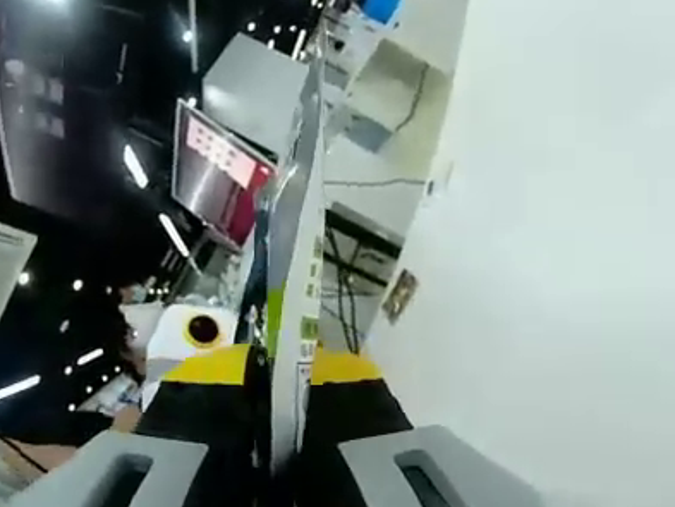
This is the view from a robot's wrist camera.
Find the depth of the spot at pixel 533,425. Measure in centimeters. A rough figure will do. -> Maybe 19 centimeters.
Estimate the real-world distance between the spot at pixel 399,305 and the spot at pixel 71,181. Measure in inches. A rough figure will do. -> I'd say 29 inches.
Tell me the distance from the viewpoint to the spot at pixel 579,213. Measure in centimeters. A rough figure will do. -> Estimated at 23 centimeters.
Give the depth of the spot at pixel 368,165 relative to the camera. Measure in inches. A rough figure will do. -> Roughly 83 inches.
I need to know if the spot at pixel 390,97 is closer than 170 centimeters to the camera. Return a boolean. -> false
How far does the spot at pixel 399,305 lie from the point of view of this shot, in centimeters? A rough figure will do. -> The depth is 46 centimeters.
